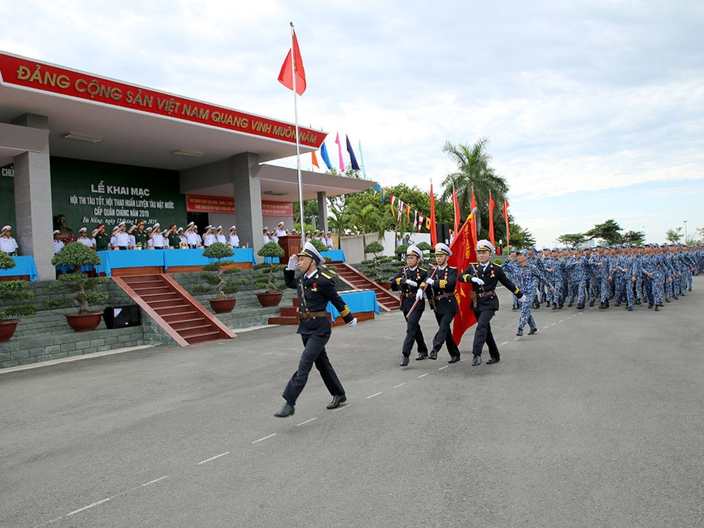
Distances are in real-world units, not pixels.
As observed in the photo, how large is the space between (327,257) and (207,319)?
344 inches

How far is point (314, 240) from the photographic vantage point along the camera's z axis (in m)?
20.7

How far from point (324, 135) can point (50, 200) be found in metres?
10.3

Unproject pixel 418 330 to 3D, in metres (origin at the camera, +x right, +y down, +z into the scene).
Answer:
(1.04, 1.04, 8.27)

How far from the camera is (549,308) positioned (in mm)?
15350

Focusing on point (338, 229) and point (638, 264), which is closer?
point (638, 264)

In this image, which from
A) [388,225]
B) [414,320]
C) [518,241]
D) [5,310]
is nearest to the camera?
[414,320]

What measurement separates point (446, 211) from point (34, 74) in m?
38.3

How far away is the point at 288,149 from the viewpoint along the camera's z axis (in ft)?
66.1

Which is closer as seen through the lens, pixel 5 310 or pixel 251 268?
pixel 5 310

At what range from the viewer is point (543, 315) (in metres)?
13.6

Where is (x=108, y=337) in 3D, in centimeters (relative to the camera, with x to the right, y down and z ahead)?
(-541, 163, 1158)

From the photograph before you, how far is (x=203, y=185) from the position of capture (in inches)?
871

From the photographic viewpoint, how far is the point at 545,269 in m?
15.3

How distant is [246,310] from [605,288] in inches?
394

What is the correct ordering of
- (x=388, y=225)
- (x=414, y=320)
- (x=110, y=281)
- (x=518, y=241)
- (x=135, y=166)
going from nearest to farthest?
(x=414, y=320), (x=110, y=281), (x=135, y=166), (x=388, y=225), (x=518, y=241)

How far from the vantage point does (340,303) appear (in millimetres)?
5792

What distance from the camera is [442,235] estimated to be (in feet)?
106

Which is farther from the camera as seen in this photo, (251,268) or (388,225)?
(388,225)

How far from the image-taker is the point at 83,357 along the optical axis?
10.6 m

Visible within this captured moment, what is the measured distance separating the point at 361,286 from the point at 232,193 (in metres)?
8.27

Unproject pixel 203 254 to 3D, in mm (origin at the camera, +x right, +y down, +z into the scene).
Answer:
(-4316, -265, 15172)

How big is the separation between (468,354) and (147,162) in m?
16.8
